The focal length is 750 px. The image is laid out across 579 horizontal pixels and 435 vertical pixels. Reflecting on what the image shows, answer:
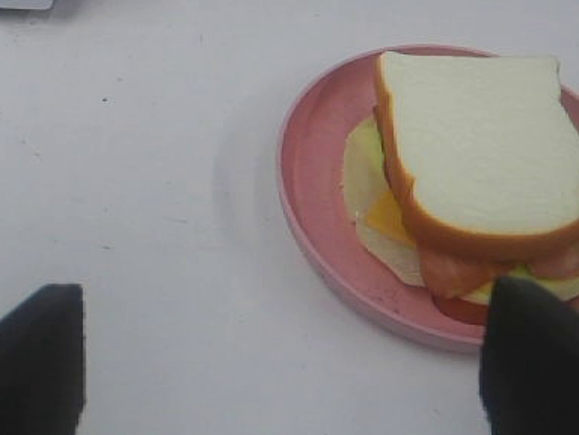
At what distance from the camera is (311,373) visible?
0.39 meters

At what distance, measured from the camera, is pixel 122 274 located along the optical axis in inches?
16.20

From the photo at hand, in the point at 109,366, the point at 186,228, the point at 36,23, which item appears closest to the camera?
the point at 109,366

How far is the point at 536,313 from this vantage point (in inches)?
4.16

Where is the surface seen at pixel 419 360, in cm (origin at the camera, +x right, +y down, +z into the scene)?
(6.6, 7.2, 39.4)

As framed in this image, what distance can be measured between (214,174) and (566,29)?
0.941 ft

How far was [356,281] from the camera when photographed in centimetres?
40.5

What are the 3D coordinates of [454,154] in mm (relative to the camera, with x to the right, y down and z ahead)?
(87, -33, 399)

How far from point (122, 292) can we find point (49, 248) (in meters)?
0.05

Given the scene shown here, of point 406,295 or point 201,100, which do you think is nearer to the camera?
point 406,295

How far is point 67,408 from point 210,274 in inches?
11.92

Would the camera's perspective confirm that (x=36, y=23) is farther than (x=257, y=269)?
Yes

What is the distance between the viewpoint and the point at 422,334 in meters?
0.38

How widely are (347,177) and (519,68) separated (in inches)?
4.78

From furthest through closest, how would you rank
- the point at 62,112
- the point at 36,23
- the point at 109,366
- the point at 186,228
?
the point at 36,23 > the point at 62,112 > the point at 186,228 > the point at 109,366

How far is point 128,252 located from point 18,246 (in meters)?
0.06

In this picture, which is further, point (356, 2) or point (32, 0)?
point (356, 2)

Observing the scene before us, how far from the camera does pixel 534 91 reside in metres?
0.43

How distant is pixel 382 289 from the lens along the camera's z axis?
1.329 ft

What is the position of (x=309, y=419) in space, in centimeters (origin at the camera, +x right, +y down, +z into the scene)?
(1.0, 9.5, 37.4)

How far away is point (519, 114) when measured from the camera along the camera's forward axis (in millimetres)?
419

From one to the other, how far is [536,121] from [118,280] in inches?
9.58

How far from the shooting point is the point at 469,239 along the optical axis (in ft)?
1.24
